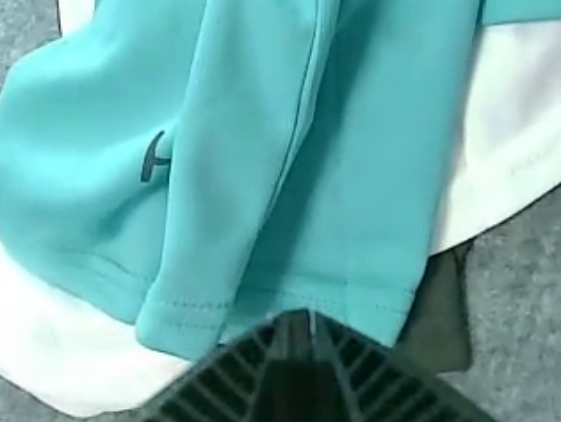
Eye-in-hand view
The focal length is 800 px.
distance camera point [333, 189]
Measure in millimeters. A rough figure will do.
The camera is 242mm from point [333, 189].
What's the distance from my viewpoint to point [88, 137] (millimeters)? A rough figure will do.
Depth: 251mm.
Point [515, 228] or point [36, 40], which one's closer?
Point [515, 228] is closest.
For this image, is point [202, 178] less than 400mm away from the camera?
Yes.
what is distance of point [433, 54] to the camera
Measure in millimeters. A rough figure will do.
Its depth is about 229mm.
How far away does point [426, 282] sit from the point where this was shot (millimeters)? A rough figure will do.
Its depth is about 250mm.
